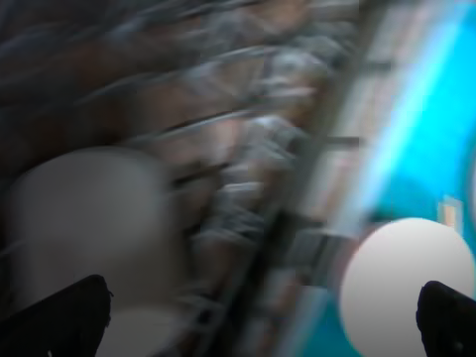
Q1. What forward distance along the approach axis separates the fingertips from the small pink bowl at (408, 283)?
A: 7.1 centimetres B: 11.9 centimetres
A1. B

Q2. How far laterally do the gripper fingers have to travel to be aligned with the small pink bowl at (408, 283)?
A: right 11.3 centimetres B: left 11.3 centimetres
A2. A

